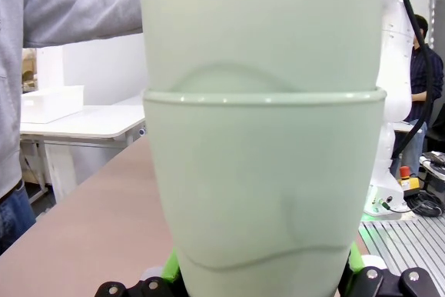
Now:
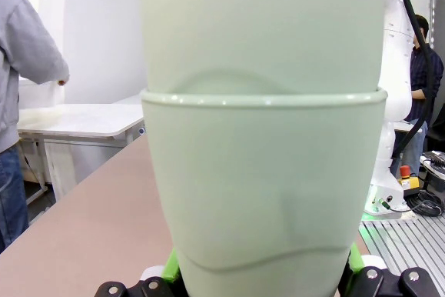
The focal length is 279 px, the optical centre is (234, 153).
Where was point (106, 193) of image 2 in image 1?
[106, 194]
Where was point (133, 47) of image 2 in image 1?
[133, 48]
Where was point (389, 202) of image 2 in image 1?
[389, 203]
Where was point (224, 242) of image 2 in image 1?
[222, 243]
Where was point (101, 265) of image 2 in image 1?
[102, 266]
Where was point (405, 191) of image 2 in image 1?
[405, 191]
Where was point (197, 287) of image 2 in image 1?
[198, 286]
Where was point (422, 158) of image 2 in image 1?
[421, 159]
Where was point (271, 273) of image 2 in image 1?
[268, 274]
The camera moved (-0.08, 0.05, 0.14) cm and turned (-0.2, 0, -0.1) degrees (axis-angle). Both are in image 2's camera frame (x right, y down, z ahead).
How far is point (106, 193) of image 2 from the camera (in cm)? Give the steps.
Same point in image 1: (106, 194)
Lens distortion: too large to triangulate
Estimated depth ≈ 55.8 cm
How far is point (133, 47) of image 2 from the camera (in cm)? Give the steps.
Same point in image 1: (133, 48)
Lens distortion: too large to triangulate
Estimated depth ≈ 265.4 cm
